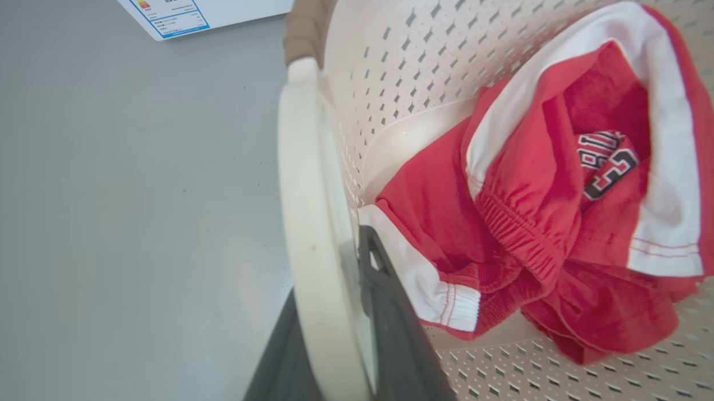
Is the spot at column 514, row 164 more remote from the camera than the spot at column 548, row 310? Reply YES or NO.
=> NO
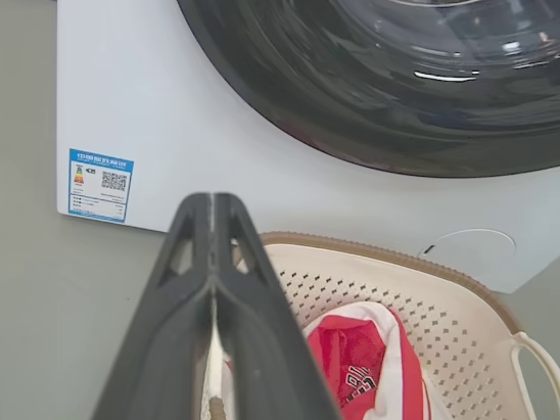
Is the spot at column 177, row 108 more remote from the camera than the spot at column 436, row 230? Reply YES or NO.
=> NO
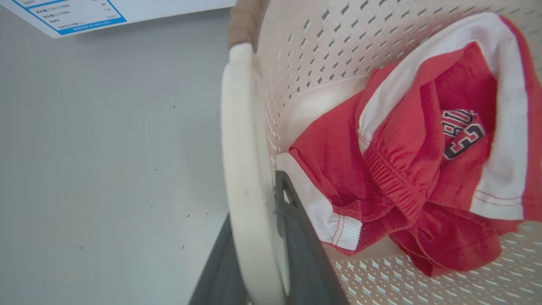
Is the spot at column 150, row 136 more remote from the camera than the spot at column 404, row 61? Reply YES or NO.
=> YES
